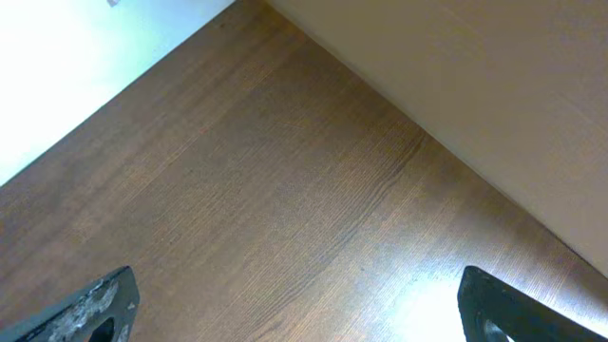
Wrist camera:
Report the depth value at the spot at pixel 480,287. A rough figure will do.
0.08 m
I'd like the distance from the camera to the spot at pixel 517,150. A rough figure will do.
0.41 m
So how far is the spot at pixel 325,94 from the spot at pixel 490,64? A rough figure will do.
0.24 m
Pick the farther one: the spot at pixel 325,94 or the spot at pixel 542,324.
the spot at pixel 325,94
How far is the spot at pixel 433,21 from where the picture was taken? A rough figure will do.
0.36 m
